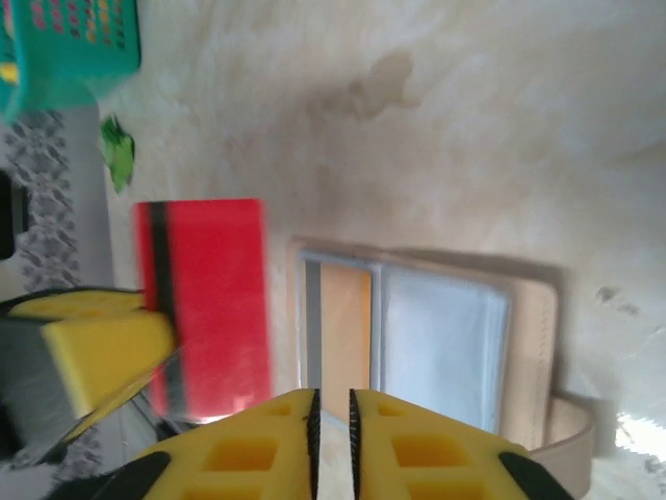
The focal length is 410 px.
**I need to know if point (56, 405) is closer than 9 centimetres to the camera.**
No.

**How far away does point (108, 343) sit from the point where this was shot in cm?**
About 14.4 centimetres.

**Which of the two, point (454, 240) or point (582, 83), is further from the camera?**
Point (454, 240).

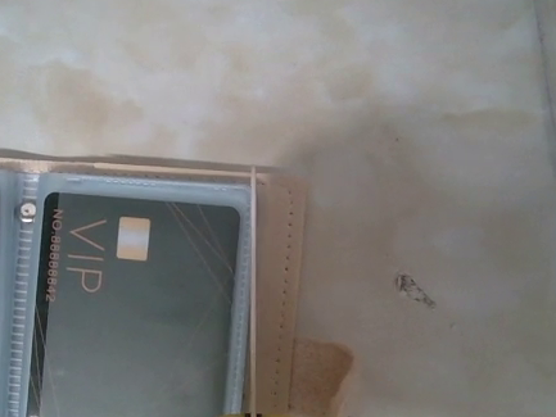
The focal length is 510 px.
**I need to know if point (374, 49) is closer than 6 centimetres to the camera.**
No.

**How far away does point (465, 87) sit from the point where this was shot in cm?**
About 13.3 centimetres.

